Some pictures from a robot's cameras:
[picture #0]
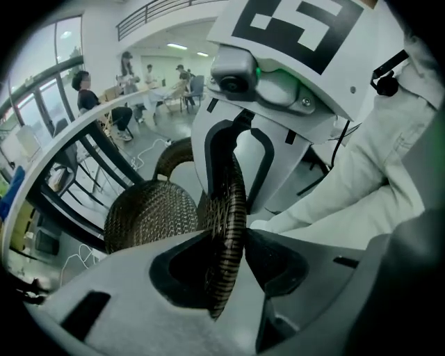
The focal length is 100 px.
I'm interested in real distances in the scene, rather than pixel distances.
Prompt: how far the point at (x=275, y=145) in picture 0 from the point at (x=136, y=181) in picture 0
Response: approx. 69.5 cm

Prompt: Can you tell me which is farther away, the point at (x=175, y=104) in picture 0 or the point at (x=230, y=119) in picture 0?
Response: the point at (x=175, y=104) in picture 0

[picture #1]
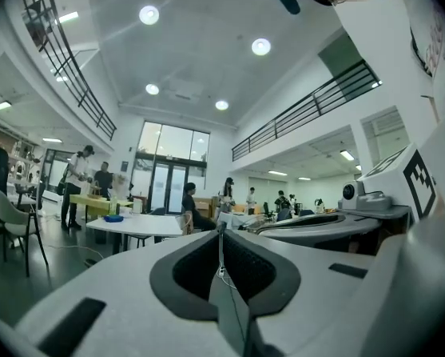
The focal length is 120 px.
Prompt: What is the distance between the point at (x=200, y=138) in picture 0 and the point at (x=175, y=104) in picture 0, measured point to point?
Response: approx. 294.8 cm

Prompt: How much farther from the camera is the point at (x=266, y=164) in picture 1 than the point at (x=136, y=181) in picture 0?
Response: 404.6 cm

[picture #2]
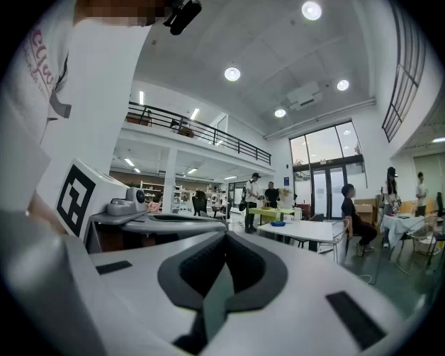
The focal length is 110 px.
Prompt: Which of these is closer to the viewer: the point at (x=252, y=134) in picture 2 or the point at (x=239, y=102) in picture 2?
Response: the point at (x=239, y=102) in picture 2

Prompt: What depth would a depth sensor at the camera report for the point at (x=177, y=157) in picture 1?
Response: approx. 562.0 cm

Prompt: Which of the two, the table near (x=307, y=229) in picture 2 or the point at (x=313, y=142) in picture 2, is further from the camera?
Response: the point at (x=313, y=142) in picture 2

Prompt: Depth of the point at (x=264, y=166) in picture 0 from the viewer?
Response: approx. 10.3 cm

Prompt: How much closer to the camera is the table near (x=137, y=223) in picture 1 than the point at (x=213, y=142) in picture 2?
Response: 336.9 cm

